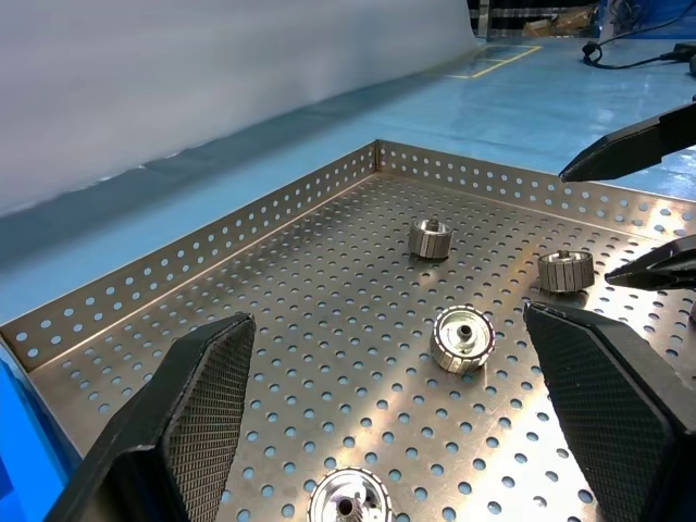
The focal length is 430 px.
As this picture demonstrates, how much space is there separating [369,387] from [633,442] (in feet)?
0.631

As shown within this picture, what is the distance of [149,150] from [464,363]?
1.775 feet

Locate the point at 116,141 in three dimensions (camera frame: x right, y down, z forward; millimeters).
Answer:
(-307, -164, 561)

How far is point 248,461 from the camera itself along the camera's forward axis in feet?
0.714

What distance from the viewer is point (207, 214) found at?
17.94 inches

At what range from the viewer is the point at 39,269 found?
38.1 centimetres

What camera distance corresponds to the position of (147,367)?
0.894 ft

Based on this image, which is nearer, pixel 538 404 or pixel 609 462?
pixel 609 462

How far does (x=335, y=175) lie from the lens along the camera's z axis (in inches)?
17.86

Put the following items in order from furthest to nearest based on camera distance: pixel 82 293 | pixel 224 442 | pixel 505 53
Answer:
pixel 505 53 → pixel 82 293 → pixel 224 442

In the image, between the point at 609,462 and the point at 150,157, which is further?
the point at 150,157

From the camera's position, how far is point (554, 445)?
21.4 cm

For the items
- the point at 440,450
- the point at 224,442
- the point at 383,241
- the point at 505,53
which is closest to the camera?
the point at 224,442

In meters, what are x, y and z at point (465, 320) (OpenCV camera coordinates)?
(0.070, 0.033, 0.257)

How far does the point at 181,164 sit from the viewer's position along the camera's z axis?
55.8 centimetres

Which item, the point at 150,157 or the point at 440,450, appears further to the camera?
the point at 150,157

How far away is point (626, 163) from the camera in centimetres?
22.5

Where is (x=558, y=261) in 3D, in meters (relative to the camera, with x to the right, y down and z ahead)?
(0.144, -0.003, 0.292)

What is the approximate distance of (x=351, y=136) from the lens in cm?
62.7

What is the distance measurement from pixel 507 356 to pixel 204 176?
0.417 m

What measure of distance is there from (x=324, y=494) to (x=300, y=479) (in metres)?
0.018

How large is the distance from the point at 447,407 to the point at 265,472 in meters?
0.102

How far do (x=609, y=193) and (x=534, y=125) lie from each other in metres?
0.288
